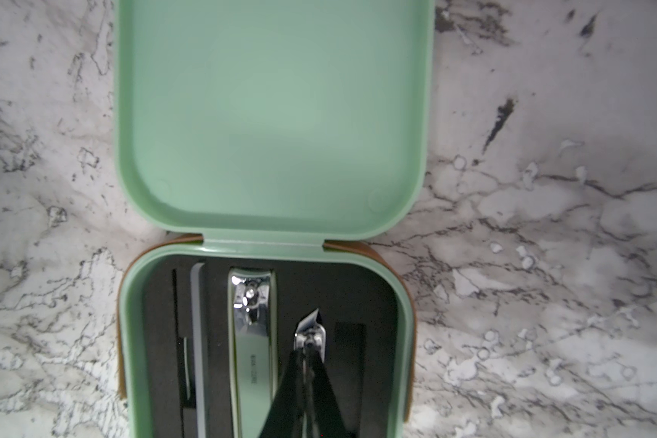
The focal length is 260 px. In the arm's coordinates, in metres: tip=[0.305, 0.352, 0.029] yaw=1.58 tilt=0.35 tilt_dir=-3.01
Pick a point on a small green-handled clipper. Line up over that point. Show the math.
Small green-handled clipper: pixel (252, 291)
Going straight down, the gripper lands at: (309, 339)
Error right in the image ≈ -0.021 m
Error up in the image ≈ 0.027 m
Image right, in the arm's axes = (cos(yaw), sin(yaw)) = (cos(1.58), sin(1.58)) = (-0.009, 1.000)
Image up, in the arm's axes = (-sin(yaw), cos(yaw)) = (-1.000, -0.009)
Move = error right × image right + error up × image up = -0.021 × (-0.009, 1.000) + 0.027 × (-1.000, -0.009) = (-0.027, -0.021) m
Target = tip + move = (0.305, 0.352) + (-0.027, -0.021) = (0.278, 0.331) m
Distance to move = √((-0.027)² + (-0.021)²) = 0.034 m
Lined up before the move (within 0.02 m)? 0.034 ≥ 0.02, so no
